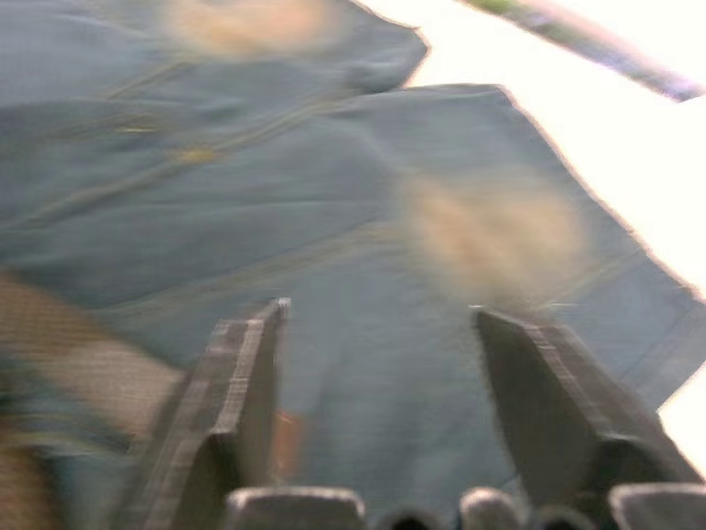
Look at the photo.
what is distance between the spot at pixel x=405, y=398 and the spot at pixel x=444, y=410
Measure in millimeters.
The straight-line distance between the spot at pixel x=405, y=398 and the spot at pixel x=444, y=410 is 19 mm.
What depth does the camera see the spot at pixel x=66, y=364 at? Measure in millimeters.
The camera depth at the spot at pixel x=66, y=364 is 157 mm.
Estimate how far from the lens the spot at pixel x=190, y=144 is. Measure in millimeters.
The spot at pixel x=190, y=144 is at a depth of 242 mm.
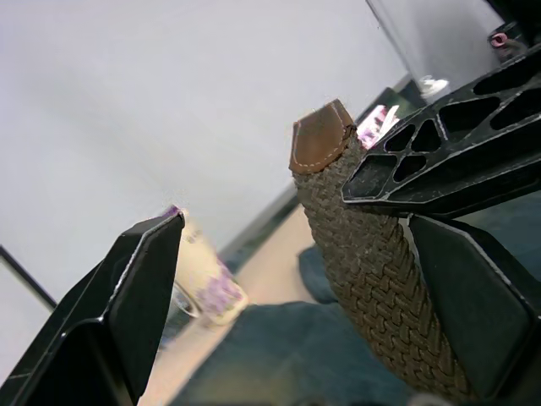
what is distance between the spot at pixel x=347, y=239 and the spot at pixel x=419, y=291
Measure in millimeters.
The straight-line distance between the spot at pixel x=347, y=239 and the spot at pixel x=419, y=291 is 32 mm.
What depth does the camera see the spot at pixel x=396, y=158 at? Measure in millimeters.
The camera depth at the spot at pixel x=396, y=158 is 101 mm.
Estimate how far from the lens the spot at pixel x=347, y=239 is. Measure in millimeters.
The spot at pixel x=347, y=239 is at a depth of 125 mm.
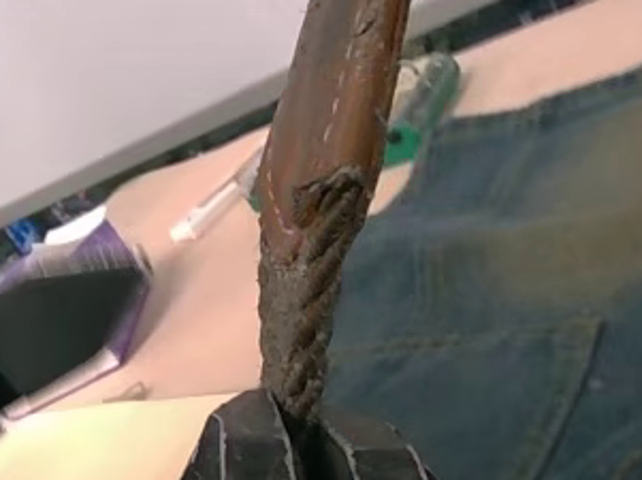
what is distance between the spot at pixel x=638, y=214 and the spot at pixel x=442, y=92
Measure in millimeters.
The straight-line distance between the spot at pixel x=638, y=214 and the spot at pixel x=442, y=92 is 254 mm.
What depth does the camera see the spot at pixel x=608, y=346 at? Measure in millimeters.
The camera depth at the spot at pixel x=608, y=346 is 291 mm.
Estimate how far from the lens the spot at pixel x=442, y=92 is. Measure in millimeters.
The spot at pixel x=442, y=92 is at a depth of 583 mm.
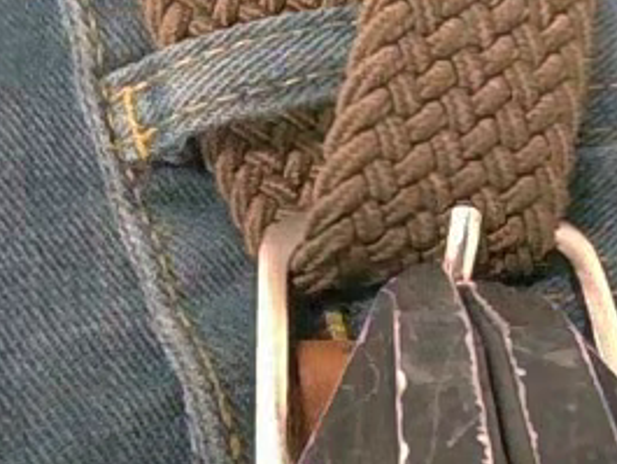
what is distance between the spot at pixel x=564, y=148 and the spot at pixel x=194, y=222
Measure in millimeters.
The straight-line distance between the spot at pixel x=564, y=148 and the spot at pixel x=194, y=222 is 46 mm.
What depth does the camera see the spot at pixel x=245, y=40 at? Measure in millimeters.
The camera depth at the spot at pixel x=245, y=40 is 115 mm.
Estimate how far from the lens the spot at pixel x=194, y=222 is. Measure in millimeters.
The spot at pixel x=194, y=222 is at a depth of 116 mm.
